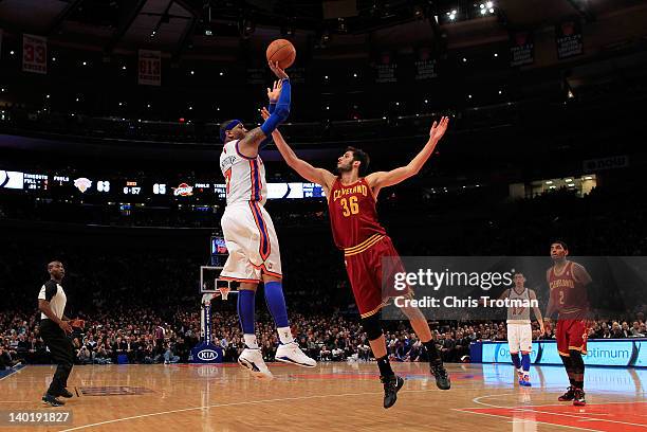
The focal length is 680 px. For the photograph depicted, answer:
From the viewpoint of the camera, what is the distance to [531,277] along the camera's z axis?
31.2 metres

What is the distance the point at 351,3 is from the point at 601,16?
12739 millimetres

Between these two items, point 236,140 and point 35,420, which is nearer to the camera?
point 236,140

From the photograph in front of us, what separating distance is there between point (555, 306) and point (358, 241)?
4.75m

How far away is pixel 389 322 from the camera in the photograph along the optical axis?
33062 mm

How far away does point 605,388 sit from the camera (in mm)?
12891

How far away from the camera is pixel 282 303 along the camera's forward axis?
6.75 metres

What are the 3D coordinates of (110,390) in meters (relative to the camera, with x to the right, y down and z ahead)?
(-4.16, 3.40, 13.32)

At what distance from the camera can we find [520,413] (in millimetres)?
8945

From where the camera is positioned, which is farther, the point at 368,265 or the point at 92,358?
the point at 92,358

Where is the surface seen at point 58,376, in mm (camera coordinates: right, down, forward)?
(-4066, 2459, 10469)

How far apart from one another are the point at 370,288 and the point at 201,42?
32465 mm

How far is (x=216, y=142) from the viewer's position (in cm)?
3678

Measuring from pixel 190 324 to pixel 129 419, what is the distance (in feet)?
71.6

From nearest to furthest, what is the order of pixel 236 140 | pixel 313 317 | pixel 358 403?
pixel 236 140 < pixel 358 403 < pixel 313 317

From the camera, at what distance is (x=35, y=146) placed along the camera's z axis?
35375mm

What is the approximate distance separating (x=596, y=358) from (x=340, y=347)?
11.2 metres

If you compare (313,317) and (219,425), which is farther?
(313,317)

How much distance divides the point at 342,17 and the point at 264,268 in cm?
2613

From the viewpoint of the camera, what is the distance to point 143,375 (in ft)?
61.5

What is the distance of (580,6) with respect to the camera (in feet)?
103

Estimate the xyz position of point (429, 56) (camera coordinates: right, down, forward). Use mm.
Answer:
(5819, -8714, 37344)

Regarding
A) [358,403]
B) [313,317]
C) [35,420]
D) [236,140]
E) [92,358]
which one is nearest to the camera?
[236,140]
